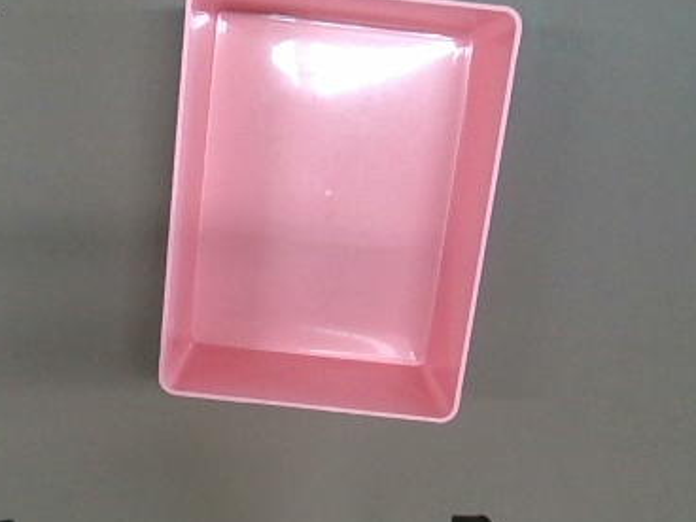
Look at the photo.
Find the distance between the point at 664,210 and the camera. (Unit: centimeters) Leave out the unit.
67.2
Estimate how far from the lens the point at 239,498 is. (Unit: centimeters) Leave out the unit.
70.7
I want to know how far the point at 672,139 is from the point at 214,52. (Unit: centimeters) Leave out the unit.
40.3
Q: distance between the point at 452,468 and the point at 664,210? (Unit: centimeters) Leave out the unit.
30.5
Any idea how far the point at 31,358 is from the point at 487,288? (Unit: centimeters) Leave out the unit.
42.8
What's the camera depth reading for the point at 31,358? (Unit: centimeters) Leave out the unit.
66.4
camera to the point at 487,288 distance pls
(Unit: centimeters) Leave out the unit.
67.7
